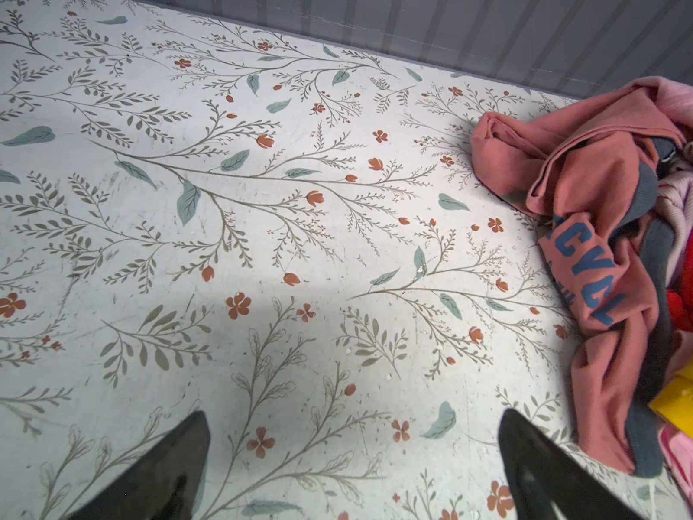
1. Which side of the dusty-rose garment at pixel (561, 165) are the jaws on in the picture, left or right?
left
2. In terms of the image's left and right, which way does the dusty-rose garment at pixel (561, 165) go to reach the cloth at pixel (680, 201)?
right
